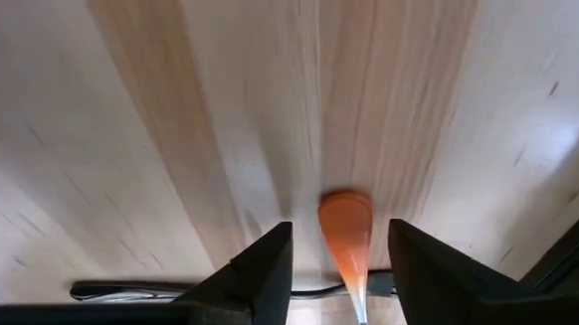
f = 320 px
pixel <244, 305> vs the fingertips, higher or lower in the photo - lower
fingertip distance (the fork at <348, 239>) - 0.4 cm
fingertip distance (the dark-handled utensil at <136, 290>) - 10.4 cm
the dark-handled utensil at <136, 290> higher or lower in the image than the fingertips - lower
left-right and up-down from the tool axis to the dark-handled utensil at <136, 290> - left: 9.1 cm; down: 4.4 cm
